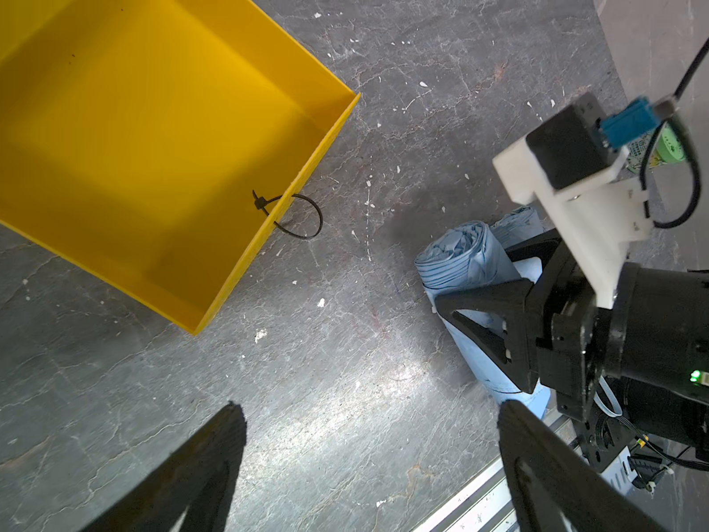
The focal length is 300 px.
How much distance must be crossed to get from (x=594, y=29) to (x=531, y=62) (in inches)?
7.22

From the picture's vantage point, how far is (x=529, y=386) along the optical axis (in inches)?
6.88

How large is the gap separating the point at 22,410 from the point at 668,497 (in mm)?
656

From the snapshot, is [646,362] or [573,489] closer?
[573,489]

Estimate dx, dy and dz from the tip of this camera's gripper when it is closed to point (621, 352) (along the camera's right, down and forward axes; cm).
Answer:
(12.8, -0.6, 4.6)

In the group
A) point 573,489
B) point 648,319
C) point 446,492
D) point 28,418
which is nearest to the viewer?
point 573,489

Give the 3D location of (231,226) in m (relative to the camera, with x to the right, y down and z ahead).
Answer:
(-0.095, -0.029, 0.238)

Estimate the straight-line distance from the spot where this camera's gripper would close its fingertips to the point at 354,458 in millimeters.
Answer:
185

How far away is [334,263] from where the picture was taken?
263mm

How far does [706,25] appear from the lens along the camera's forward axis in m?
0.401

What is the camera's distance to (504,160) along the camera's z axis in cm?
14.7

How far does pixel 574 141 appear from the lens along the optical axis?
0.400 ft

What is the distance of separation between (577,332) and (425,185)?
0.200 m

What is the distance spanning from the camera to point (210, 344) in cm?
22.7

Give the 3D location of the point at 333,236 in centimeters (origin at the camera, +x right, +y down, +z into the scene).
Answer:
(-1.7, -2.5, 26.5)

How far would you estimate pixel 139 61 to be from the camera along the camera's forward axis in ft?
0.746

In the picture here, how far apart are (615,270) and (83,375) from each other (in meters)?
0.317

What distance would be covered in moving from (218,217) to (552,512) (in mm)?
243

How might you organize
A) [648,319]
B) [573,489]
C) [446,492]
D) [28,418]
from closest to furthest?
[573,489] → [648,319] → [28,418] → [446,492]

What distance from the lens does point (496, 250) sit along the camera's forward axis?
21.2 cm

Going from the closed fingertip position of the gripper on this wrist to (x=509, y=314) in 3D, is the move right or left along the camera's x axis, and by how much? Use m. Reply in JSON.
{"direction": "right", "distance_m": 0.083}

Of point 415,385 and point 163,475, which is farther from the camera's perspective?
point 415,385

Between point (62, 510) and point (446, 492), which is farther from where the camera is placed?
point (446, 492)

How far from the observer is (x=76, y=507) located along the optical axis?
196 mm

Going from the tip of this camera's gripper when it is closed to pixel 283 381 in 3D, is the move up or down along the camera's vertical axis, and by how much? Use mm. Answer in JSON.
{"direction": "down", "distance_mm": 37}

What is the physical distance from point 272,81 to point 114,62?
11.0cm

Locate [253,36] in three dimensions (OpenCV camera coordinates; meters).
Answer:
(-0.076, -0.163, 0.224)
